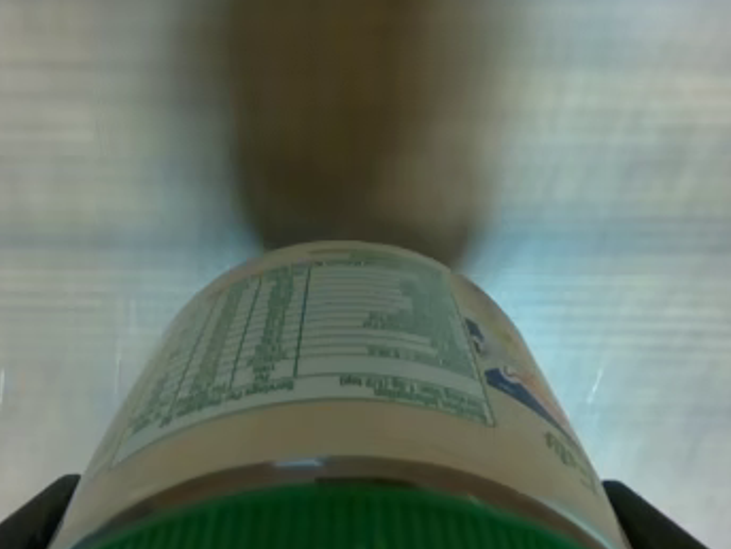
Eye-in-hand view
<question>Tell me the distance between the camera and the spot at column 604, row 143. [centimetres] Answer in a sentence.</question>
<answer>Seen from the camera, the spot at column 604, row 143 lies at a depth of 13.0cm.</answer>
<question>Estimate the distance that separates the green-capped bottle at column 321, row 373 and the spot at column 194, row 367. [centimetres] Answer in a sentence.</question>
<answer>The distance of the green-capped bottle at column 321, row 373 from the spot at column 194, row 367 is about 1.8cm.</answer>
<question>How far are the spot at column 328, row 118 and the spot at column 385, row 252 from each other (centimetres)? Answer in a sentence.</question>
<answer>The straight-line distance between the spot at column 328, row 118 and the spot at column 385, row 252 is 3.3cm.</answer>
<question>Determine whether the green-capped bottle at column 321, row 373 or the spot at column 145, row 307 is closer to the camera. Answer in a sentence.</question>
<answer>Looking at the green-capped bottle at column 321, row 373 and the spot at column 145, row 307, the camera sits closer to the green-capped bottle at column 321, row 373.</answer>
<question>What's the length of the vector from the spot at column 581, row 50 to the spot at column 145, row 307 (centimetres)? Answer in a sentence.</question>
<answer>From the spot at column 581, row 50 to the spot at column 145, row 307 it is 10.5cm.</answer>
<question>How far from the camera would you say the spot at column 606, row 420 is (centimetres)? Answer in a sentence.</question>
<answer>The camera is separated from the spot at column 606, row 420 by 16.5cm.</answer>
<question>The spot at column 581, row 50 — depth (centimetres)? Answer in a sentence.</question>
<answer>The spot at column 581, row 50 lies at roughly 12.1cm from the camera.</answer>
